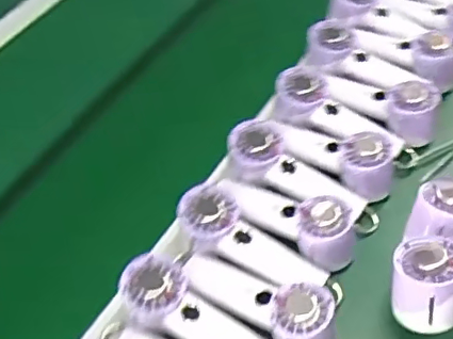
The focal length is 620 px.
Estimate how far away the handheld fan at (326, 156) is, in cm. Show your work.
Edges: (286, 148), (394, 161)
Actual size ~ 13.1 cm
Size in the image = sqrt((394 - 286)**2 + (161 - 148)**2) = 109 px
Distance = focal length * actual size / size in the image = 620 * 13.1 / 109 = 74.5 cm
